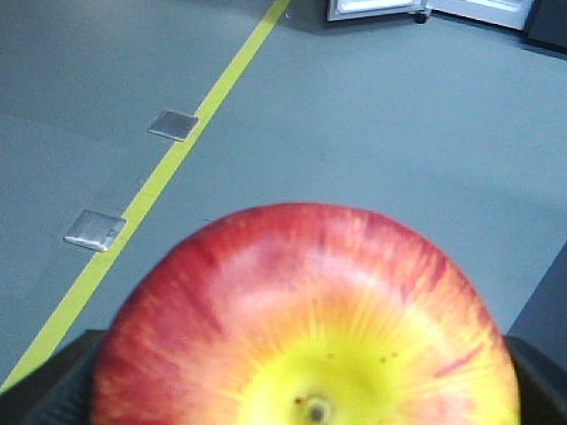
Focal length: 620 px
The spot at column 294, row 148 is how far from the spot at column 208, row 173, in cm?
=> 27.1 cm
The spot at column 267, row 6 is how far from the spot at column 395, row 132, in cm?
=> 80.8 cm
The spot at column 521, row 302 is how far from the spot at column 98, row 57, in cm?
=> 156.2 cm
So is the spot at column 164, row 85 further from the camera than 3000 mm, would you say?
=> Nope
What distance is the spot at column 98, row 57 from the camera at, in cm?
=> Its depth is about 214.4 cm.
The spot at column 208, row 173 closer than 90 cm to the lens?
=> Nope
